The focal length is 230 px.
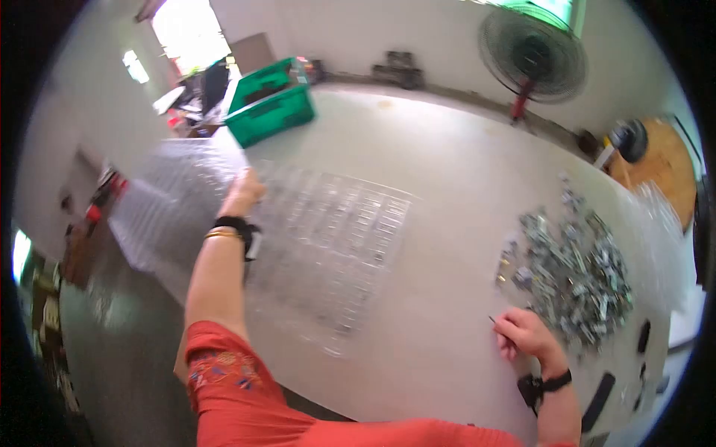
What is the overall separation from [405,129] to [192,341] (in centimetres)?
73.4

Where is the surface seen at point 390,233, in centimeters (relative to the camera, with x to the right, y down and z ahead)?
(5.5, 0.3, 45.1)

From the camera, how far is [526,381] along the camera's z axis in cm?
27.9

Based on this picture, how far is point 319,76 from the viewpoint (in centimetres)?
222.7

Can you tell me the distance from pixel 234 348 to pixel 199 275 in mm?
117

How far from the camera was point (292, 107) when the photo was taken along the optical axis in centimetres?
61.1

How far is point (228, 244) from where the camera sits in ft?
1.006

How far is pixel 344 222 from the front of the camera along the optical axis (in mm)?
470

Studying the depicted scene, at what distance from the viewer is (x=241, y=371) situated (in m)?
0.200

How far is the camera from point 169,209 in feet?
1.238

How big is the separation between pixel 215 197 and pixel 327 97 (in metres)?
0.514

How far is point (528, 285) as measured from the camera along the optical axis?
372 mm

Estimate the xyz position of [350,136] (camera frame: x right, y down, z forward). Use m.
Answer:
(-0.037, -0.295, 0.671)

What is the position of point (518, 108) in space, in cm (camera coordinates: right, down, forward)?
(71.5, -56.2, 75.5)

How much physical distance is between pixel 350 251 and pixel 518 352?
0.388 meters

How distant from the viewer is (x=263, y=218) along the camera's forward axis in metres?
0.509
